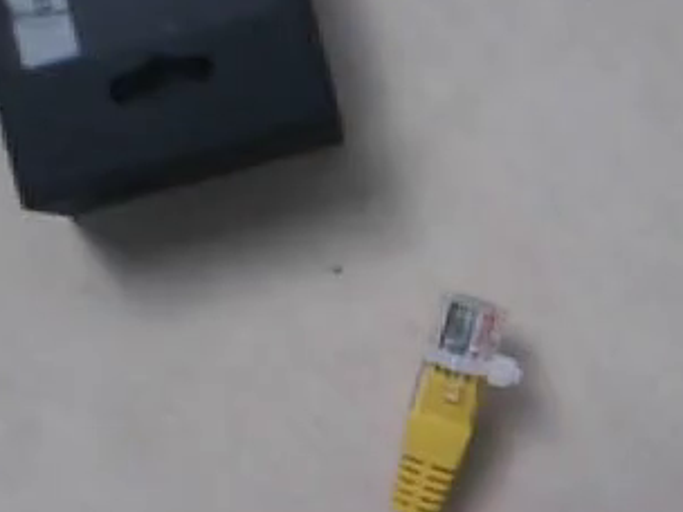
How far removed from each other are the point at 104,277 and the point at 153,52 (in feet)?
0.152

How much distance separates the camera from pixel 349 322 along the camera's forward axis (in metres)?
0.198

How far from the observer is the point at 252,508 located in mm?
198

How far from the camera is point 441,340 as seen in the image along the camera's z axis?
18.8 cm

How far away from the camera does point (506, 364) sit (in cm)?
18.3

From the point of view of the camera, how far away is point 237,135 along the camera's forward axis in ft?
0.571

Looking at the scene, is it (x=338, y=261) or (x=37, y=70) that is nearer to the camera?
(x=37, y=70)

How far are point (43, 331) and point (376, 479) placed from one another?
0.066 m

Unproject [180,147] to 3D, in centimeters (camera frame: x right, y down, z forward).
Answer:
(-2.5, -1.7, 17.4)

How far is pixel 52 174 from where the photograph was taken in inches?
6.92

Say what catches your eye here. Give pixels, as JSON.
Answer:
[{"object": "yellow cable", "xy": [425, 468]}, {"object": "clear plug", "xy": [468, 333]}]

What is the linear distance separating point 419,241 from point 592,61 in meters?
0.044

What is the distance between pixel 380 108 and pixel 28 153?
6.1 cm

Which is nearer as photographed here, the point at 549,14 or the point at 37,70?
the point at 37,70

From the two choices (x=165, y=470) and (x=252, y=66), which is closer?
(x=252, y=66)

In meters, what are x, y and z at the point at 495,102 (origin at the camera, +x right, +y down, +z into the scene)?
(0.027, -0.027, 0.198)

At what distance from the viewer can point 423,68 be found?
199mm

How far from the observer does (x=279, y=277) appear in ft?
0.653
